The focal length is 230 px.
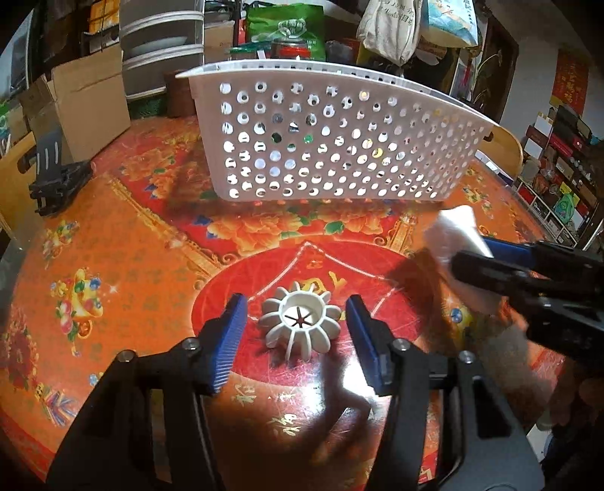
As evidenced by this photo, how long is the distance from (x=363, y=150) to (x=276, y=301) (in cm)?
13.0

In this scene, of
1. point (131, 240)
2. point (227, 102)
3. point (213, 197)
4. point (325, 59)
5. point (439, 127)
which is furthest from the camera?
point (325, 59)

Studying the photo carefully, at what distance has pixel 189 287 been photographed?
0.492ft

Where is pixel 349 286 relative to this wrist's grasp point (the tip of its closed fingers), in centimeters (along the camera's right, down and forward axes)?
(3.9, -0.1, 3.1)

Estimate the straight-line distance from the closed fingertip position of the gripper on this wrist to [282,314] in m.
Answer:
0.03

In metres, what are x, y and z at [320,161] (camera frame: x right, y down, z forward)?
(0.020, -0.060, 0.174)

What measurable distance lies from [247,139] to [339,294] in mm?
126

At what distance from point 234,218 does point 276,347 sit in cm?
11.9

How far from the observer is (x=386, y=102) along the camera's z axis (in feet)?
0.44

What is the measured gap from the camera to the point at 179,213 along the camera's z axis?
20.2cm

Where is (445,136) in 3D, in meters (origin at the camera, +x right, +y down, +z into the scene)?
(0.131, -0.089, 0.158)

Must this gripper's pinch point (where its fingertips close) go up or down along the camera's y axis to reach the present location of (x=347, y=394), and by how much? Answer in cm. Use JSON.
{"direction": "down", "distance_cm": 5.4}

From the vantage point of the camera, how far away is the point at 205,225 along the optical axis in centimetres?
19.3

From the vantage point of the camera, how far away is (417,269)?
17.5 centimetres

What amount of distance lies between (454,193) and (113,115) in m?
0.62

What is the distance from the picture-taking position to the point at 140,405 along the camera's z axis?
0.04 m

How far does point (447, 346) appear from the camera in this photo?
0.13 metres

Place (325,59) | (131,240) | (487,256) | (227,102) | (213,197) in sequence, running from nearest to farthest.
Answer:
(487,256), (227,102), (131,240), (213,197), (325,59)

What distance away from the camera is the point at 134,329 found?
12.0cm

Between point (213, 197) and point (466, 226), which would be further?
point (213, 197)

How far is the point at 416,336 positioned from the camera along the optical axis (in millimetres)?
134

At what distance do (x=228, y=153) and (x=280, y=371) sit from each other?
0.15 metres

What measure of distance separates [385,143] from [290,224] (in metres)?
0.10

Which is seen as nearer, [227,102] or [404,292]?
[227,102]

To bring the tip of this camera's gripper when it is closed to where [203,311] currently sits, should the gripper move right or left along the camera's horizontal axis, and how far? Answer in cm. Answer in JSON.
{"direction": "left", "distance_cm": 6.0}

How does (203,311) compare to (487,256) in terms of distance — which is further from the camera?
(203,311)

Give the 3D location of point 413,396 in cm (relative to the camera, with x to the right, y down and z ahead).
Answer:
(3.4, 4.5, 4.9)
